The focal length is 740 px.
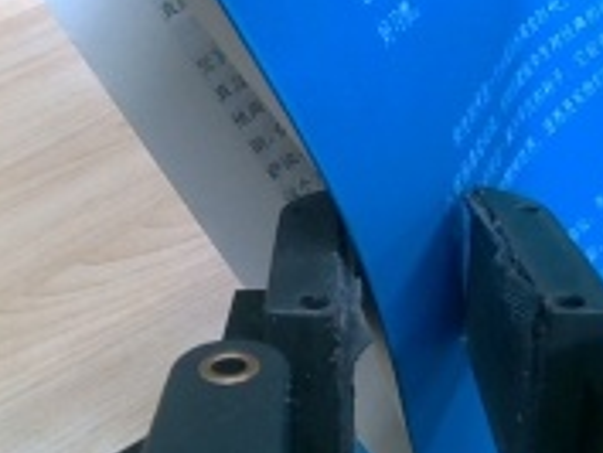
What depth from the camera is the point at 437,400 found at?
117 millimetres

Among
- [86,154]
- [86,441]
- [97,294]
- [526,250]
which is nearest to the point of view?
[526,250]

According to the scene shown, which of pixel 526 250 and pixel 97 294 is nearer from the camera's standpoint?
pixel 526 250

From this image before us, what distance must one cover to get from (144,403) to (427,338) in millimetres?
182

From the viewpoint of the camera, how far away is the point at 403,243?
0.101 meters

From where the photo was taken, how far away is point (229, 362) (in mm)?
75

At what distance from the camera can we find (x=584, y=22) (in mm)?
141

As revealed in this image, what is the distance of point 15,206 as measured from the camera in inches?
12.12

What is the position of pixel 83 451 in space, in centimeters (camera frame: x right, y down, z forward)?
(-7.4, 7.6, 25.6)

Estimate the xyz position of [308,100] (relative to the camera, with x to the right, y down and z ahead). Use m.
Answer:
(0.001, -0.019, 0.109)

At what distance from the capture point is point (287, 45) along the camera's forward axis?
0.358 ft

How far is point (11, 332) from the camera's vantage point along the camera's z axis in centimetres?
27.8

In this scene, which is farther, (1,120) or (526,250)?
(1,120)

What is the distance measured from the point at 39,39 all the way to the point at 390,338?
0.314m

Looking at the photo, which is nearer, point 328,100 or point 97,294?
point 328,100

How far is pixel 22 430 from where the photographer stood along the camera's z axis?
0.258 meters

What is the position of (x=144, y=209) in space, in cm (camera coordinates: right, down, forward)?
(-6.6, -0.7, 31.6)

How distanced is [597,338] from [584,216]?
3.20 inches

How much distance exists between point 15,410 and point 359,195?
208 millimetres

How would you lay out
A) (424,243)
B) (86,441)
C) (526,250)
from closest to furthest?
(526,250) → (424,243) → (86,441)

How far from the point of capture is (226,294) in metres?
0.299

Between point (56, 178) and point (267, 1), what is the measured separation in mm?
234
